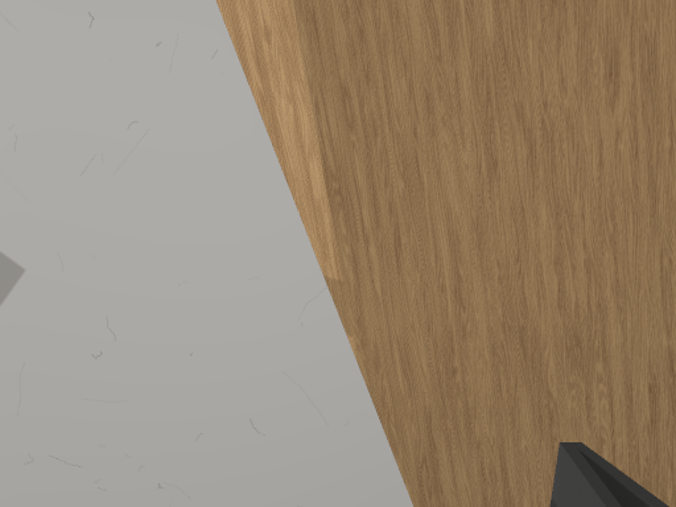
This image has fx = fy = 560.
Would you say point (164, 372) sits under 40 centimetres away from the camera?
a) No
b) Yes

b

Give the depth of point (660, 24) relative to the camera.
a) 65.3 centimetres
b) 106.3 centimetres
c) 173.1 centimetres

b

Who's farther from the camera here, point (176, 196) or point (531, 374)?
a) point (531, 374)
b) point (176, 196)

a

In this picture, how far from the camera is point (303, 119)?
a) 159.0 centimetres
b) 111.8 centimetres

b

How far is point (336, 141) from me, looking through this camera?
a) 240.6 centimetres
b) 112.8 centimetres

b

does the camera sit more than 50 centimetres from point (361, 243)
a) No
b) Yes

b

